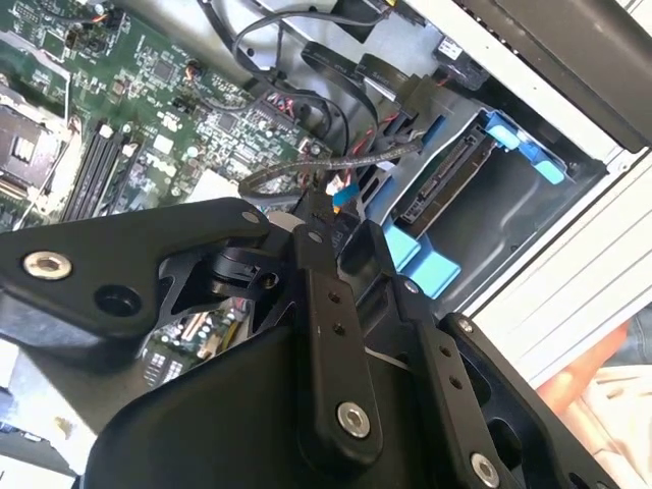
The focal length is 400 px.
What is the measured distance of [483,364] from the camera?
0.105 meters

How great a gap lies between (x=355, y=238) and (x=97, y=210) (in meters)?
0.282

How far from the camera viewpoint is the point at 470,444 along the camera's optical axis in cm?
7.0

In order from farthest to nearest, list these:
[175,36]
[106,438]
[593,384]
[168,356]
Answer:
[593,384] → [168,356] → [175,36] → [106,438]

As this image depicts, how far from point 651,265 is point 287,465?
498 mm

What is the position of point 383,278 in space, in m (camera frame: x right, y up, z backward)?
(0.018, -0.010, -0.123)

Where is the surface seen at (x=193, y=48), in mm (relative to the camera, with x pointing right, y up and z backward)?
(-101, 150, -305)

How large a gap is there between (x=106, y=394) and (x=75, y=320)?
0.52 inches

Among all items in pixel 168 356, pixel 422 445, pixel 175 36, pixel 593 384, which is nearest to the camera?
pixel 422 445

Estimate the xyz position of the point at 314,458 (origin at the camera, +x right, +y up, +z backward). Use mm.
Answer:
(-2, -33, -61)

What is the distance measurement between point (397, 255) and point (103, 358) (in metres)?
0.176

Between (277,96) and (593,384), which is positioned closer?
(277,96)

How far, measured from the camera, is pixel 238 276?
107 mm

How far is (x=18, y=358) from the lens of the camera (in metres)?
0.062

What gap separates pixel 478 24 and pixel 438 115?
0.074 meters

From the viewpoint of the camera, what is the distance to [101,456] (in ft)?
0.166

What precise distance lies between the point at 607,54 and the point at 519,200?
0.314ft

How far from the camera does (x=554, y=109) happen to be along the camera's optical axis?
173 mm

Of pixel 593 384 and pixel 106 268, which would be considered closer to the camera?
pixel 106 268

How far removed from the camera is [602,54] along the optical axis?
0.162 metres

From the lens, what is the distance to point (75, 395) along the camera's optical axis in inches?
2.42

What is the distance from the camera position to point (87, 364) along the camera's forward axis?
0.215 ft

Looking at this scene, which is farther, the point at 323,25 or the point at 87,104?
the point at 87,104
